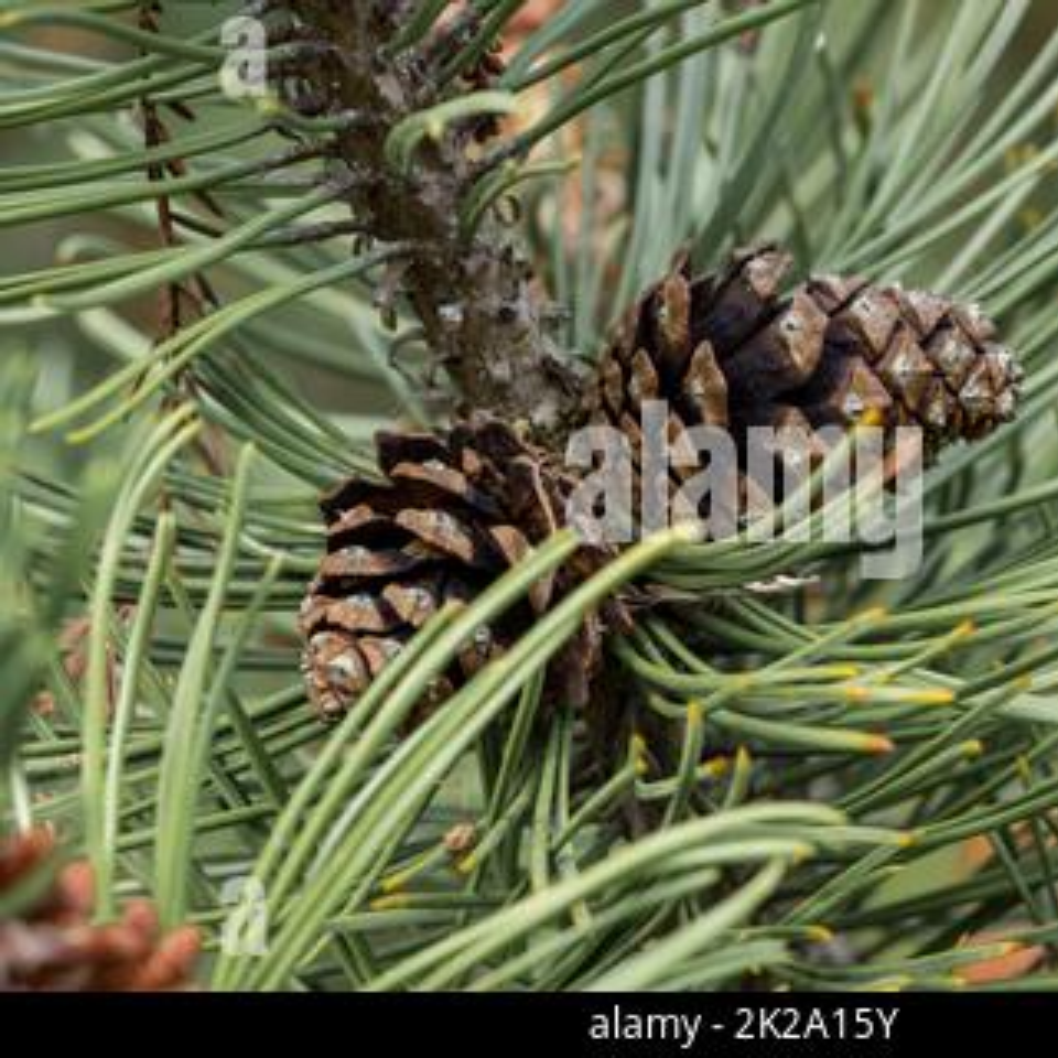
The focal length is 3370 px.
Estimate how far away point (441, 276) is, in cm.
38.4
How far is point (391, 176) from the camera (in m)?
0.373
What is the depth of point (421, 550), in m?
0.363
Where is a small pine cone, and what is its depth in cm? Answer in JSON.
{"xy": [805, 355], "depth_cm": 37.4}
